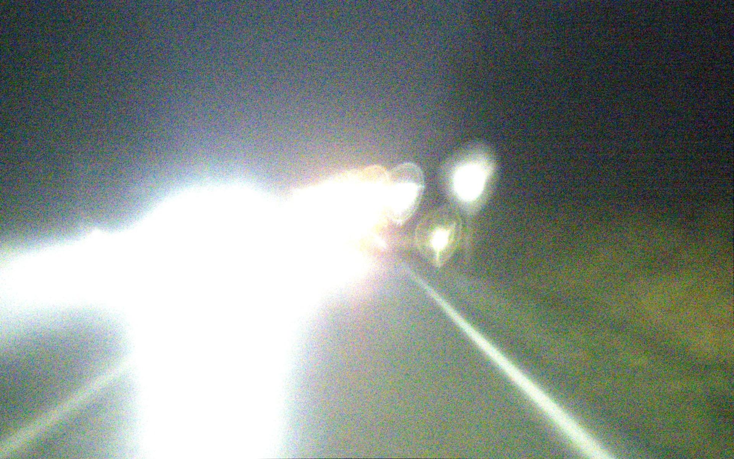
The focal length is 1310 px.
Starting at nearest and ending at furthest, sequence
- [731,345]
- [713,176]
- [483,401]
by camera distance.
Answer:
[483,401] < [731,345] < [713,176]

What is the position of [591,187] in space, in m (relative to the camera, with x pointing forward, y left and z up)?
(35.68, -6.18, 1.01)

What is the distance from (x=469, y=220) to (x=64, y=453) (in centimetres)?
2855

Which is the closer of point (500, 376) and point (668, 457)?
point (668, 457)

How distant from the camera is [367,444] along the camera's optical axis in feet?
27.3

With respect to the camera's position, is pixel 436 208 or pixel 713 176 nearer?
pixel 713 176

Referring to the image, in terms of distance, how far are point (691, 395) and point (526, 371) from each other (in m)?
1.61

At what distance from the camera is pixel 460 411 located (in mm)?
9977

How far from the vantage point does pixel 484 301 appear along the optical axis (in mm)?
36046

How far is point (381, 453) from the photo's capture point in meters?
8.31

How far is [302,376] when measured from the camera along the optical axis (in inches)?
472

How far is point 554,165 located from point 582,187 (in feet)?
3.15

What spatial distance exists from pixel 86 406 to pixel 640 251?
19635 millimetres

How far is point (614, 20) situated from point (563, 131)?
24.6 feet

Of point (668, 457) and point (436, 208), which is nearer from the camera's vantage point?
point (668, 457)

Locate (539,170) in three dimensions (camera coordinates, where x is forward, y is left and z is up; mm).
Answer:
(35883, -4797, 1490)

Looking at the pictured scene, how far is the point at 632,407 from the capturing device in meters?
10.6

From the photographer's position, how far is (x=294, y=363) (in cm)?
1267

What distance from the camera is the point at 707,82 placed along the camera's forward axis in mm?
26363

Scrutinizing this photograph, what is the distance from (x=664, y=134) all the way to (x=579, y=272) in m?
4.65

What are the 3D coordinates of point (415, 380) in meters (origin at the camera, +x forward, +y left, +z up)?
(11.57, -0.45, -1.37)

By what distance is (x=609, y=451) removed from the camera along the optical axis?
833 centimetres

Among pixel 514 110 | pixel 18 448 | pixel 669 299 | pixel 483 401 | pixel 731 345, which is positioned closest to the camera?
pixel 18 448
